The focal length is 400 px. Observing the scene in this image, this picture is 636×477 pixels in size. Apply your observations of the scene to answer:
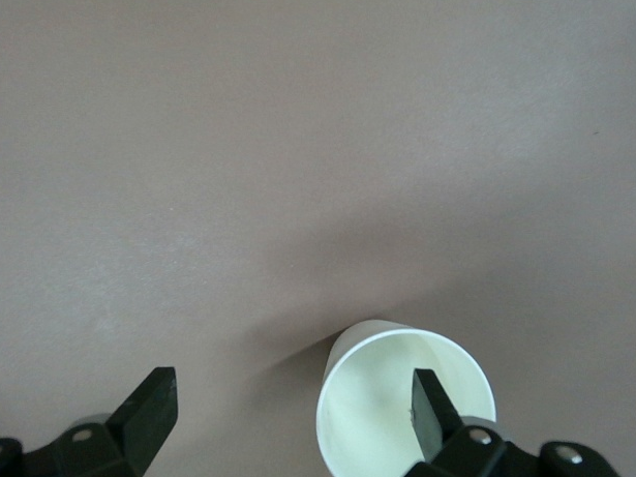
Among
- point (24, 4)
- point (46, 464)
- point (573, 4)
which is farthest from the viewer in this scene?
point (573, 4)

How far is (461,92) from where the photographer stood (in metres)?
0.264

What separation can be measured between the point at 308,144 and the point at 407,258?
9.6 cm

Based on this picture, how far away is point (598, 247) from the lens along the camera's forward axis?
26.6cm

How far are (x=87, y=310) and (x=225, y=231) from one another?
96 mm

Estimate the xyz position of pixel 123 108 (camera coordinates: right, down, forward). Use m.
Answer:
(-0.121, -0.081, 0.248)

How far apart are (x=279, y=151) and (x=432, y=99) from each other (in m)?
0.106

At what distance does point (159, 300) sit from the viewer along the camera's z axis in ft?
0.803

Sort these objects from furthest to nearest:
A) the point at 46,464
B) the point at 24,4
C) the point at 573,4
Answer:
the point at 573,4, the point at 24,4, the point at 46,464

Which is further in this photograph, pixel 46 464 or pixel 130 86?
pixel 130 86

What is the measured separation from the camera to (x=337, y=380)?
0.816ft

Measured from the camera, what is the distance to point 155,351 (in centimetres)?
24.3

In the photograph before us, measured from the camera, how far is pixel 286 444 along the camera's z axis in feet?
0.808

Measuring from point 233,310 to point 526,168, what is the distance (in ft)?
0.698

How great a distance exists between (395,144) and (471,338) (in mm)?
135

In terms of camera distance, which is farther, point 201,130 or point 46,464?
point 201,130

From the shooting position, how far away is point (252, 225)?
0.822 feet

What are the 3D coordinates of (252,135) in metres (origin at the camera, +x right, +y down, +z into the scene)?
(-0.041, -0.065, 0.253)

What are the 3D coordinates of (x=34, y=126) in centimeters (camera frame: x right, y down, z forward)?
(-17.3, -6.8, 24.4)

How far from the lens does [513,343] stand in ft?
0.849

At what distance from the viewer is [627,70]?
273 mm

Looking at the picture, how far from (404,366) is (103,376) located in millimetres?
184
